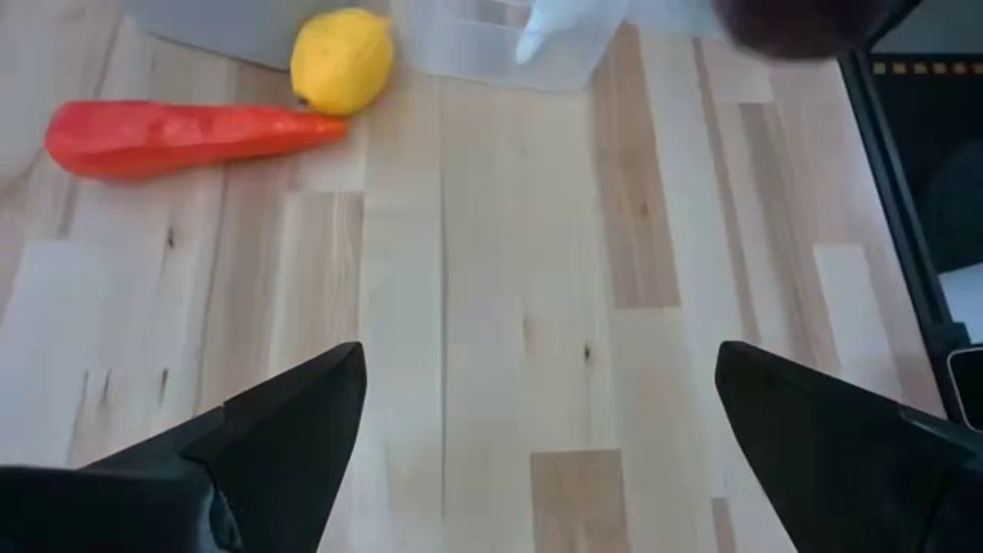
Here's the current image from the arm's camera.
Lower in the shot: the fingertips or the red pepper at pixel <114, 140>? the fingertips
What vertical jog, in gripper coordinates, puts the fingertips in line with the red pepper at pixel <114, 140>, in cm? up by 3.8
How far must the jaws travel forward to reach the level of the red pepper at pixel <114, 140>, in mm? 161
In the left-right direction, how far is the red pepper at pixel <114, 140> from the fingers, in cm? left by 20.4
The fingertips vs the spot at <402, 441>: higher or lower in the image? higher
